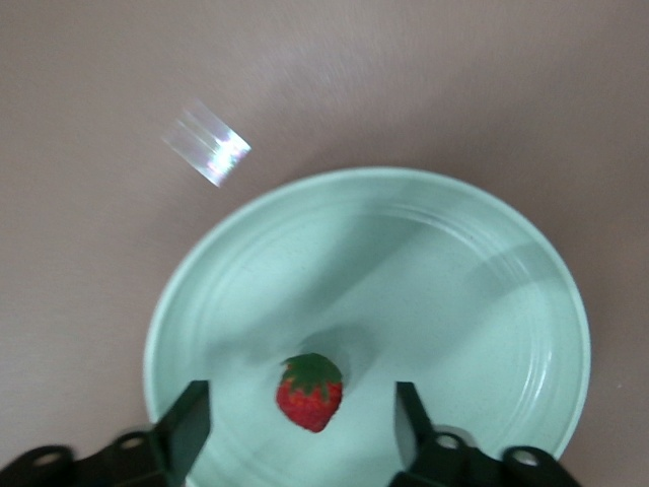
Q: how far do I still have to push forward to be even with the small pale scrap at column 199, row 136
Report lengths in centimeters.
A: 1.3 centimeters
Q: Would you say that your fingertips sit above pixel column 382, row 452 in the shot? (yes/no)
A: yes
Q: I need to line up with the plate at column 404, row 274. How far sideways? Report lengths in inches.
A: 1.8 inches right
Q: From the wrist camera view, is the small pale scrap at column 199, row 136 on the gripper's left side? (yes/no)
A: yes
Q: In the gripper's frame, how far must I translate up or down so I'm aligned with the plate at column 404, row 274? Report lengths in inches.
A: 1.9 inches up
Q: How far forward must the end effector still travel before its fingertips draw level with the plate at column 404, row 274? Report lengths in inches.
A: 0.8 inches
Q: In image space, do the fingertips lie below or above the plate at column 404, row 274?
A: below
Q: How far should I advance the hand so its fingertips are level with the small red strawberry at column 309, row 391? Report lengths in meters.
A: 0.006 meters
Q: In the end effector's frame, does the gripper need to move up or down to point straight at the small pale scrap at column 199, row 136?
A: up
